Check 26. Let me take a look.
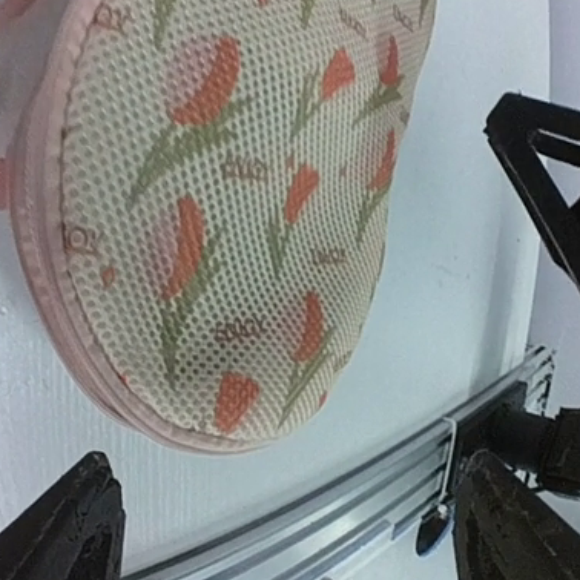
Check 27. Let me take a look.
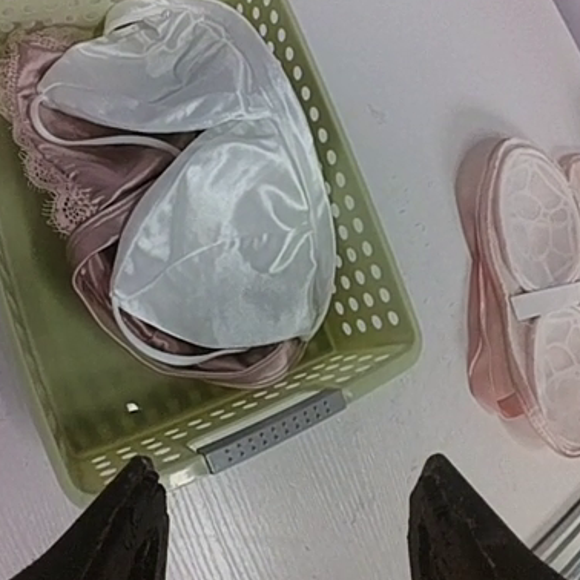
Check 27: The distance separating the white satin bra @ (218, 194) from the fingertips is 204 millimetres.
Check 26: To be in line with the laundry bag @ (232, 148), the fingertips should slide 18 millimetres to the left.
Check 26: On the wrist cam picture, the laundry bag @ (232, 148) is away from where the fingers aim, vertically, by 40 millimetres up.
